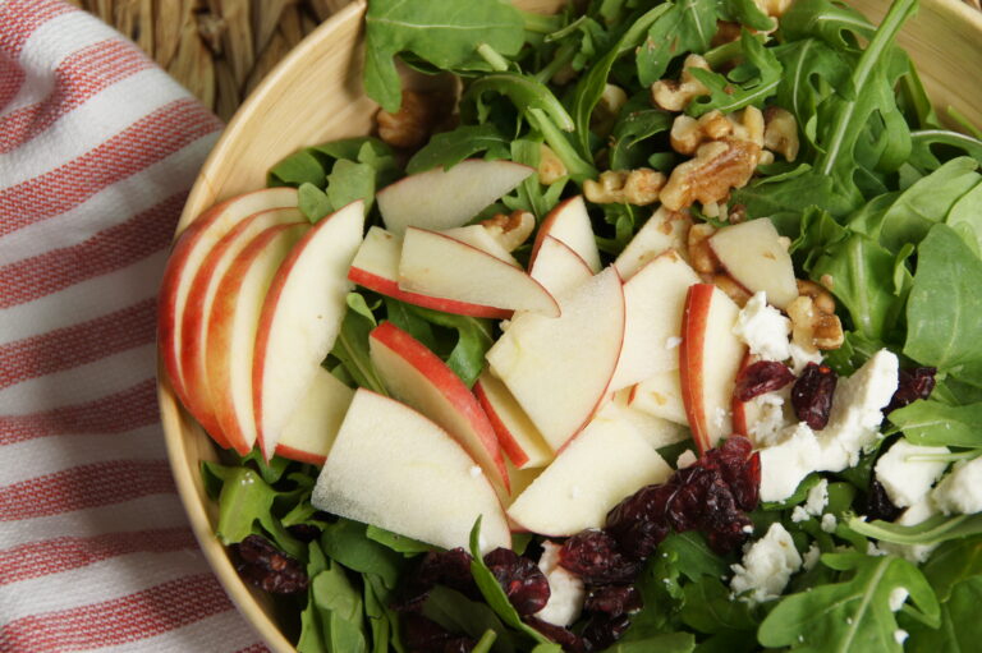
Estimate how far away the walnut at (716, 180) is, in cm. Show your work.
Opposite edges: (664, 207), (756, 144)
True span ≈ 3.0 cm
Span in pixels = √((756 - 664)² + (207 - 144)²) = 112 px
Focal length ≈ 4070 px
Distance from the camera = focal length × true span / span in pixels = 4070 × 3.0 / 112 = 109.0 cm
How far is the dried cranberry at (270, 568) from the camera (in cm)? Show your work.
Opposite edges: (232, 544), (301, 592)
True span ≈ 2.2 cm
Span in pixels = √((301 - 232)² + (592 - 544)²) = 84 px
Distance from the camera = focal length × true span / span in pixels = 4070 × 2.2 / 84 = 106.6 cm
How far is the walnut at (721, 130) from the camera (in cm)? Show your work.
Opposite edges: (669, 136), (765, 125)
True span ≈ 2.5 cm
Span in pixels = √((765 - 669)² + (136 - 125)²) = 97 px
Distance from the camera = focal length × true span / span in pixels = 4070 × 2.5 / 97 = 104.9 cm
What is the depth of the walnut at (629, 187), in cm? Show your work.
Opposite edges: (583, 185), (664, 185)
True span ≈ 2.2 cm
Span in pixels = 664 - 583 = 81 px
Distance from the camera = focal length × true span / span in pixels = 4070 × 2.2 / 81 = 110.5 cm
